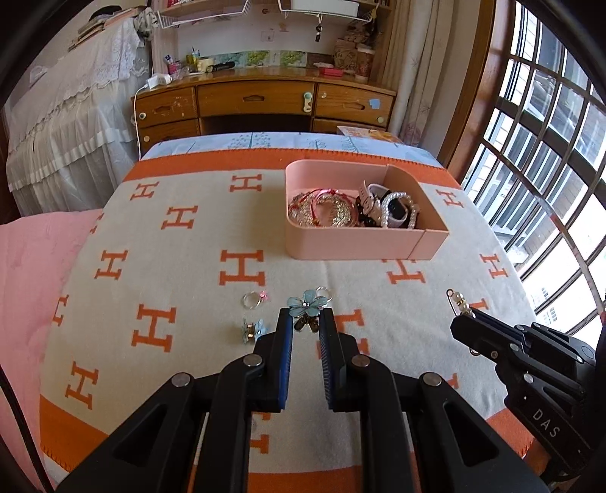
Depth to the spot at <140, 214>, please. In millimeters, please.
Estimated at 269mm.
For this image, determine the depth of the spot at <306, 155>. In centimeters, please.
Looks like 38.1cm.
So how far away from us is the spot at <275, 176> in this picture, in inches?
I'd estimate 13.1in.
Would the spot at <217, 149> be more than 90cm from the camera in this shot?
no
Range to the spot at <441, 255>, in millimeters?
The camera is 261mm from the spot at <441, 255>.
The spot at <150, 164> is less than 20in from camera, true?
yes
